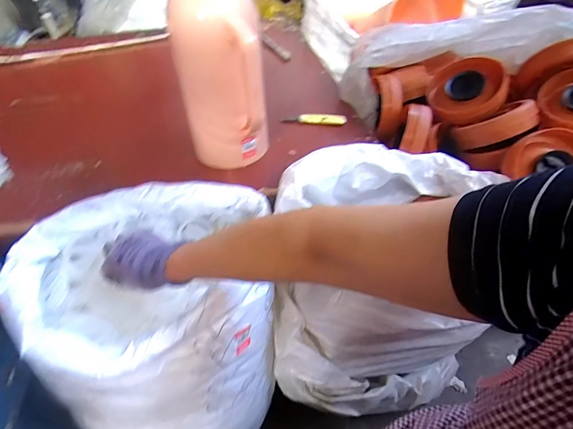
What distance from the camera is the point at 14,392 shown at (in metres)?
0.452

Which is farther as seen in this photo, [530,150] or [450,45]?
[450,45]

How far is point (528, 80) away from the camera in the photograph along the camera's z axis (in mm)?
542

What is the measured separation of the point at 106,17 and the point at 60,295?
3.341ft

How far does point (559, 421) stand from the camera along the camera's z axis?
0.662 feet

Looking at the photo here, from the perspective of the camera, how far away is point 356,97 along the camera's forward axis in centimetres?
74.2

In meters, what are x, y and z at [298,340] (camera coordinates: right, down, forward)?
(0.020, 0.220, 0.592)

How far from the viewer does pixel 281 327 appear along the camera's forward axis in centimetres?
65.5

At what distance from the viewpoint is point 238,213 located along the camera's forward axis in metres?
0.576

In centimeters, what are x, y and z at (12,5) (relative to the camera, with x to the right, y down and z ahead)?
(-96.2, -73.4, 119.1)

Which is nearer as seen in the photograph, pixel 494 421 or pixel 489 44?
pixel 494 421

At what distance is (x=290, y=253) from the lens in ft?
1.125

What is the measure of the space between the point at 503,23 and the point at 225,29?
442mm

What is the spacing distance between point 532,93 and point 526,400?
0.543 metres

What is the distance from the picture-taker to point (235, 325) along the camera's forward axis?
1.583 ft

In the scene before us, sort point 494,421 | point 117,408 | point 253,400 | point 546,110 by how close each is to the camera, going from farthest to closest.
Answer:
point 253,400, point 546,110, point 117,408, point 494,421

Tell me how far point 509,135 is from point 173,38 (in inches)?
21.28

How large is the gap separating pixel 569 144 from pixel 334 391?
55.9cm

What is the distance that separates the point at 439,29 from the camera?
553mm

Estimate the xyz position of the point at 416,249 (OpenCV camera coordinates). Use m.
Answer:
(0.102, 0.028, 0.268)

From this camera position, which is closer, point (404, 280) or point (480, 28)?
point (404, 280)

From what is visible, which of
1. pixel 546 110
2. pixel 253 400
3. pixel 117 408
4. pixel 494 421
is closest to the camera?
pixel 494 421

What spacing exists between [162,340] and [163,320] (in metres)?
0.092
